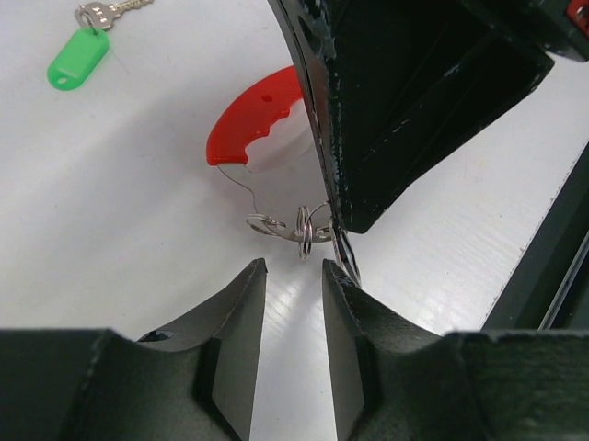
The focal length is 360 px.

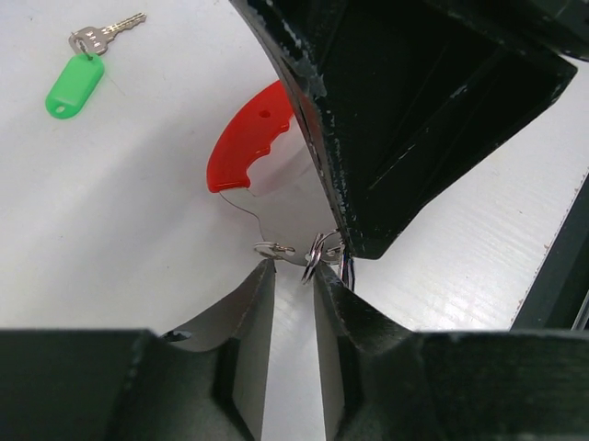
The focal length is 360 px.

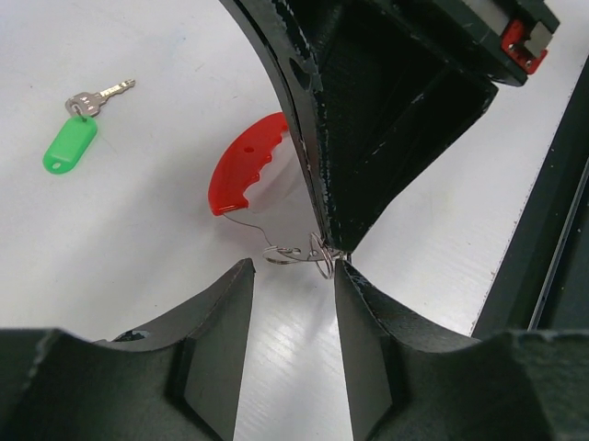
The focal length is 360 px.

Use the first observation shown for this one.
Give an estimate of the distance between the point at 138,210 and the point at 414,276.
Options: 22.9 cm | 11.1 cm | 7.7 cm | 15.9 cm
15.9 cm
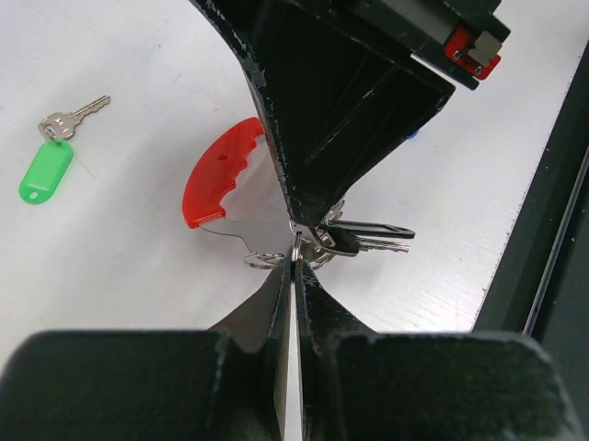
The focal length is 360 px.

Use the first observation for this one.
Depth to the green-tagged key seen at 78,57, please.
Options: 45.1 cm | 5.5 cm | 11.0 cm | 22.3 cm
22.3 cm
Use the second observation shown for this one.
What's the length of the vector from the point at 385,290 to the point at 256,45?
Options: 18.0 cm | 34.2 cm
18.0 cm
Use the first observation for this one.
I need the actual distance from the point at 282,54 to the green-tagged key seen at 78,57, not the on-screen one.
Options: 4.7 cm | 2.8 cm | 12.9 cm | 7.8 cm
12.9 cm
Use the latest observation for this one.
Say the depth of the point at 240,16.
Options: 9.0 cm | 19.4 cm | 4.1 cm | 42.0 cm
9.0 cm
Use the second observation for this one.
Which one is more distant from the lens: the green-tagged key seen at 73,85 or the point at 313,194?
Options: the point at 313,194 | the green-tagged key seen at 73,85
the green-tagged key seen at 73,85
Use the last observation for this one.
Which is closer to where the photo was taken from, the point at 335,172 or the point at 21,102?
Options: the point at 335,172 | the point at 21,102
the point at 335,172
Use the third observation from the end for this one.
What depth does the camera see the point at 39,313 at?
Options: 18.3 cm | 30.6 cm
18.3 cm
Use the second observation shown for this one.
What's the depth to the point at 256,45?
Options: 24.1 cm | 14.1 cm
24.1 cm
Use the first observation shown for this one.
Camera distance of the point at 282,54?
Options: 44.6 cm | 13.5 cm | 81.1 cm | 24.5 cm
24.5 cm
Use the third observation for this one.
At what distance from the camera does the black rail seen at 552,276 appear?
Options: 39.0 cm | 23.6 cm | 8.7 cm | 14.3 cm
23.6 cm
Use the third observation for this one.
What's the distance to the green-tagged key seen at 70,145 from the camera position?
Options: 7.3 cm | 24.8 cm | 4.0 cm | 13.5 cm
24.8 cm
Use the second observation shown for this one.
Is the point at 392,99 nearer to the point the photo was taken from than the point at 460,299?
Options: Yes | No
Yes
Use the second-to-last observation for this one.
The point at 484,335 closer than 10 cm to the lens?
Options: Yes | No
No
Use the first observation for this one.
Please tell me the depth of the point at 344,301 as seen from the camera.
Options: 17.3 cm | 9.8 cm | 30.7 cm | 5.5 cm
9.8 cm
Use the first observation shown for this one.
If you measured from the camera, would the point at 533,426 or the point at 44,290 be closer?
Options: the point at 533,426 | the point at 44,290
the point at 533,426
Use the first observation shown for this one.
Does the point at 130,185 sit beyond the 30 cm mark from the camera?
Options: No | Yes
No
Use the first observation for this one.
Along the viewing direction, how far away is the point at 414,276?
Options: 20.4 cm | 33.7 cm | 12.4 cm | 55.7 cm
20.4 cm
